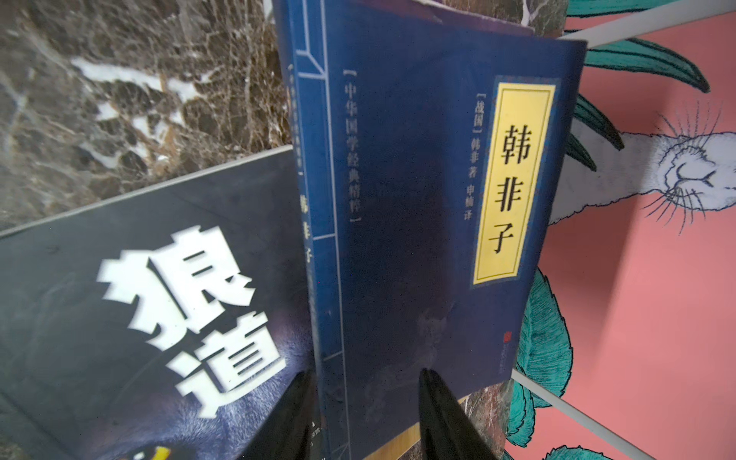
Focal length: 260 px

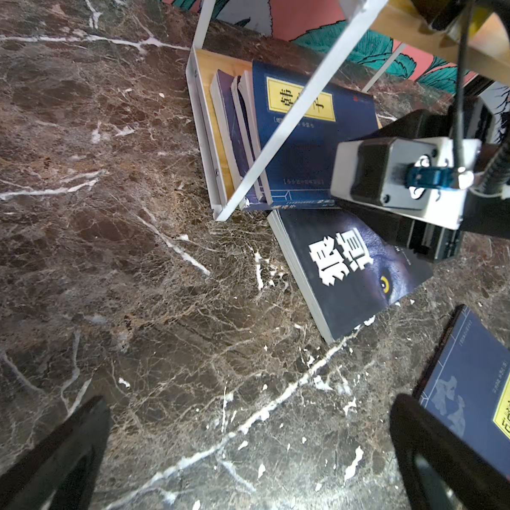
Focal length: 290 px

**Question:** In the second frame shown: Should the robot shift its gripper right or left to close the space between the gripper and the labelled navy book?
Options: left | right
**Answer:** right

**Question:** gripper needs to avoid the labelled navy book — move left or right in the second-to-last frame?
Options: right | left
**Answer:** right

